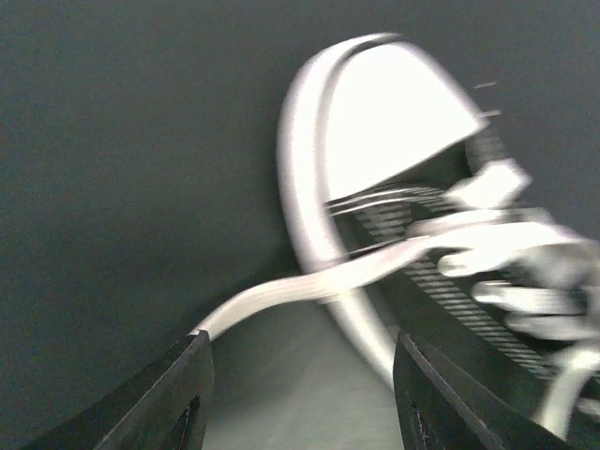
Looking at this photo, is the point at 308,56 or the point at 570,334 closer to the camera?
the point at 570,334

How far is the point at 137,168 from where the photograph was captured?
14.2cm

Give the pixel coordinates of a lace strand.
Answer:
(281, 293)

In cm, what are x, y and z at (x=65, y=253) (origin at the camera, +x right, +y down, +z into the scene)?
(-8.4, 0.9, 13.0)

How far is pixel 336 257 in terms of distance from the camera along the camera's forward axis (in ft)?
0.432

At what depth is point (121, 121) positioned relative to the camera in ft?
0.471

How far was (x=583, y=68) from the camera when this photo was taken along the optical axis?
232 millimetres

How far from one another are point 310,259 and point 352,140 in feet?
0.151

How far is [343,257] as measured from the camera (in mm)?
131

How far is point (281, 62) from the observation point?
6.66 inches

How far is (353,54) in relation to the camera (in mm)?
132

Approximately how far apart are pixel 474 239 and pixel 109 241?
13.0cm

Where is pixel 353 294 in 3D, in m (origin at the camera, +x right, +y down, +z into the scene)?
(0.019, 0.024, 0.132)

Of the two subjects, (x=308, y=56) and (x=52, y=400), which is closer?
(x=52, y=400)

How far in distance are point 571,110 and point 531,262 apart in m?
0.155

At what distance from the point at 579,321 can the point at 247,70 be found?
0.521 feet

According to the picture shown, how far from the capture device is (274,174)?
158mm

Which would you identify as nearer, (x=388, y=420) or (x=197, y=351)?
(x=197, y=351)
